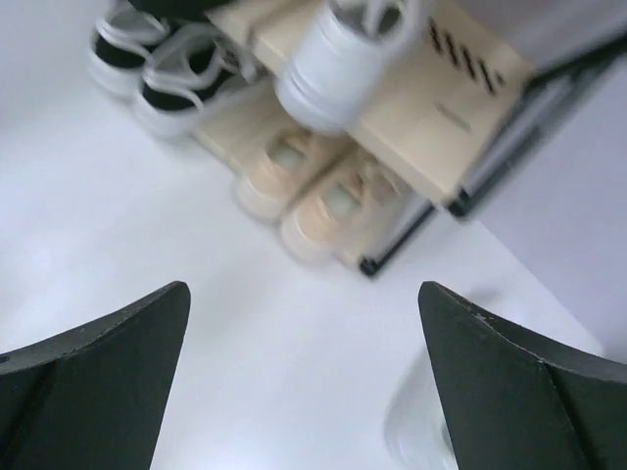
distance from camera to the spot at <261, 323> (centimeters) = 47.8
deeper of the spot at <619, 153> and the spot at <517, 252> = spot at <517, 252>
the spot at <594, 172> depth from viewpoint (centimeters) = 47.9
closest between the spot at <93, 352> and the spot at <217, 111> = spot at <93, 352>
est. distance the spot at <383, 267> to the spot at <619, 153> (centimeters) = 31.1
